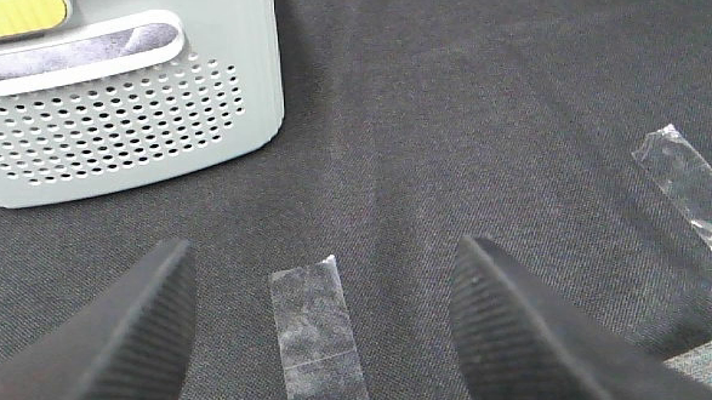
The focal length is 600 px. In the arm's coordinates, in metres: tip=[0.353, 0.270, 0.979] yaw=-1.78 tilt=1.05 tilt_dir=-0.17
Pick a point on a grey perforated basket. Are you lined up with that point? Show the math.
Grey perforated basket: pixel (131, 121)
Going straight down, the gripper lands: below the picture
Gap right in the picture ≈ -0.127 m
Gap up in the picture ≈ 0.185 m
Picture right, in the arm's axes = (cos(yaw), sin(yaw)) = (cos(-1.78), sin(-1.78)) = (-0.208, -0.978)
Picture up, in the arm's axes = (-sin(yaw), cos(yaw)) = (0.978, -0.208)
Move = gap right * picture right + gap up * picture up = -0.127 * (-0.208, -0.978) + 0.185 * (0.978, -0.208) = (0.207, 0.086) m
Goal = tip + move = (0.353, 0.270) + (0.207, 0.086) = (0.560, 0.356) m
Length of the move = sqrt(0.207^2 + 0.086^2) = 0.224 m
Lined up (within 0.02 m)? 0.224 >= 0.02, so no
